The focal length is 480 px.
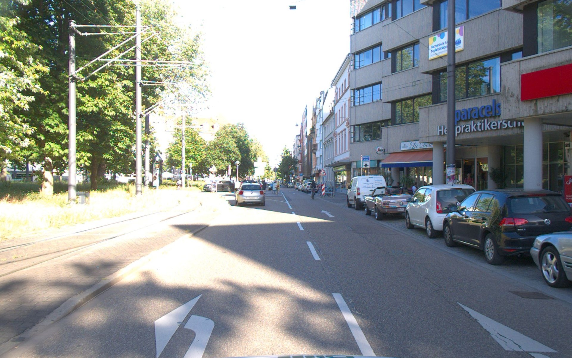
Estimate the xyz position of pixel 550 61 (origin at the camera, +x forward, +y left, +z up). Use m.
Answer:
(16.14, -8.74, 3.67)

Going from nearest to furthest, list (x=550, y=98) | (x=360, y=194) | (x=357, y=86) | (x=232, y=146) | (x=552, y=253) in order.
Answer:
(x=552, y=253) < (x=550, y=98) < (x=360, y=194) < (x=357, y=86) < (x=232, y=146)

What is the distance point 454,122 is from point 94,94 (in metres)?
18.8

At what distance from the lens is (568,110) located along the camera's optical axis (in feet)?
51.5

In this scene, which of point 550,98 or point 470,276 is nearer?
point 470,276

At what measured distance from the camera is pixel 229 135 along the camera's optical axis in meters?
74.6

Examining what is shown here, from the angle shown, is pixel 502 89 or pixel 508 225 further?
pixel 502 89

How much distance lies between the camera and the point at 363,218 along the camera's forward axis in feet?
67.8

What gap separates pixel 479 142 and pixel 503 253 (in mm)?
21020

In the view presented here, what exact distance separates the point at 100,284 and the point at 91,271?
115 cm

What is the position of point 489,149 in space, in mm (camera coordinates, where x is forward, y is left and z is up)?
(30290, -12481, 1574)

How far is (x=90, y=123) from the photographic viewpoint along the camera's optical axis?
29007 mm

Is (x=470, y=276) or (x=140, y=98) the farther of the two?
(x=140, y=98)

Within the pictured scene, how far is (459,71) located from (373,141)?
23155 mm

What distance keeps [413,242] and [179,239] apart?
241 inches

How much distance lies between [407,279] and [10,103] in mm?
11472

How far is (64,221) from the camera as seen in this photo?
1521cm

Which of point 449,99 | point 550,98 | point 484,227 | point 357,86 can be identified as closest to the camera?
point 484,227

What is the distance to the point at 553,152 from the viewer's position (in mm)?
32660

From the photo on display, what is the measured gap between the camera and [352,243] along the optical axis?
12.2 meters

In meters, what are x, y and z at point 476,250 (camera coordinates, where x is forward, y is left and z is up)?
(11.36, -4.38, -1.68)

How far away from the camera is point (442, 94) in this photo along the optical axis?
2799 cm

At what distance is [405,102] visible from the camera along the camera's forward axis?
39150 millimetres
